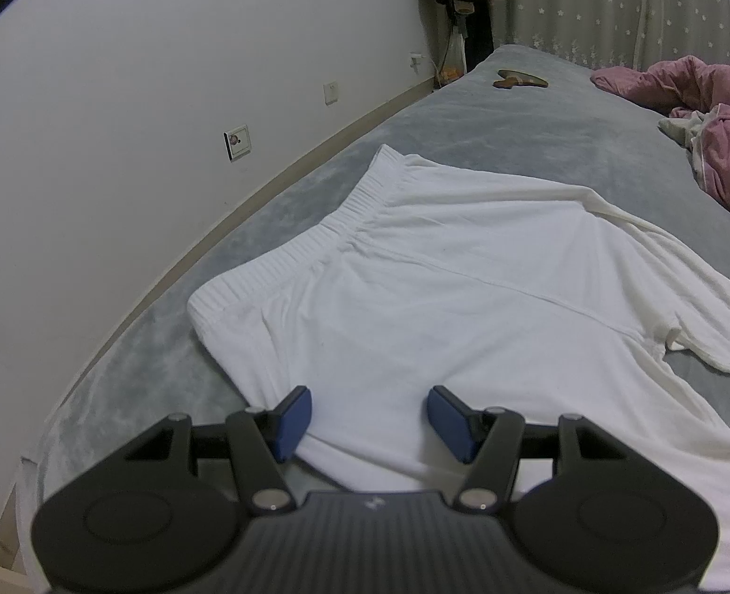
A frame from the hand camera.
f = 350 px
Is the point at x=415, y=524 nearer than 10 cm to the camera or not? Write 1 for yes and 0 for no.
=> 1
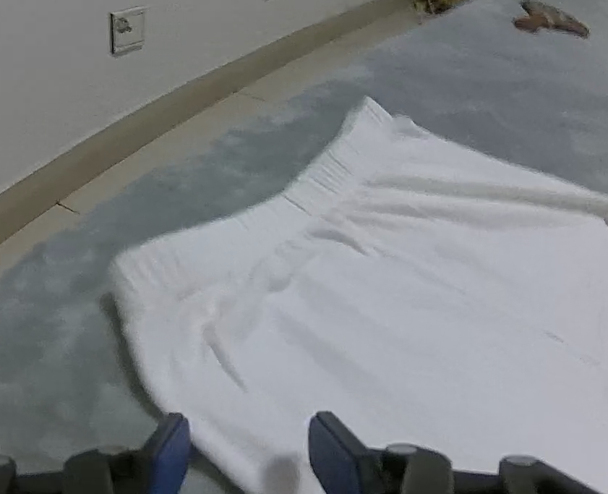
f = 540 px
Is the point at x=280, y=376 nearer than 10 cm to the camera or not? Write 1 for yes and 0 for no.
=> 0
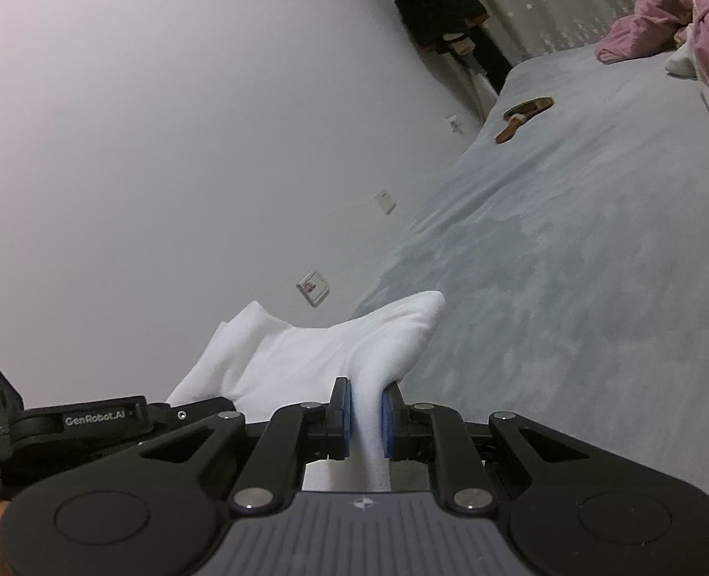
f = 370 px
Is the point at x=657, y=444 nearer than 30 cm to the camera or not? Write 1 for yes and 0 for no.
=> 1
